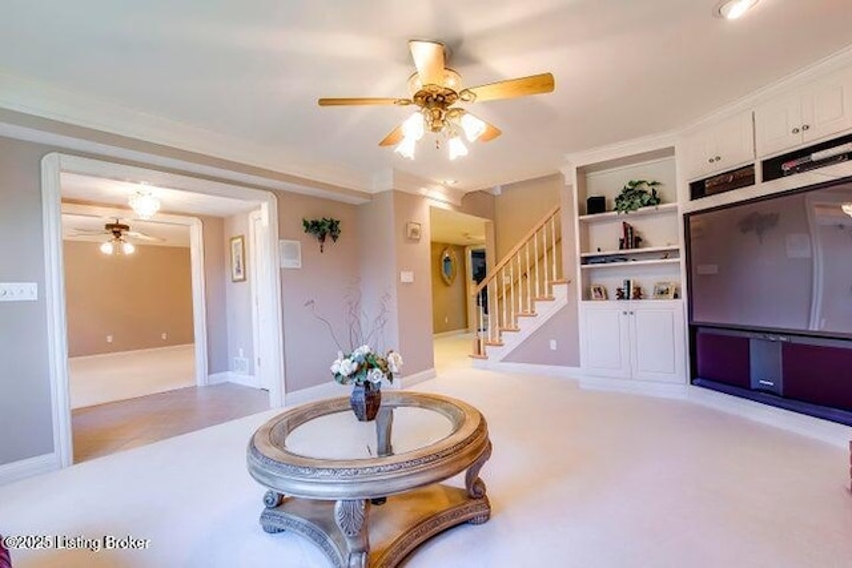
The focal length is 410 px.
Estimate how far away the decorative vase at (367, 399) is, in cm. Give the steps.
Edge pixels: (365, 381), (365, 421)
Actual size: about 21.5 cm
Size in pixels = 421 - 381 = 40 px
Distance = focal length * actual size / size in pixels = 410 * 21.5 / 40 = 220.4 cm
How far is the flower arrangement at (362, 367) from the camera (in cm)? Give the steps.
Edge pixels: (331, 364), (402, 365)
Actual size: about 36.7 cm
Size in pixels = sqrt((402 - 331)^2 + (365 - 364)^2) = 71 px
Distance = focal length * actual size / size in pixels = 410 * 36.7 / 71 = 211.9 cm
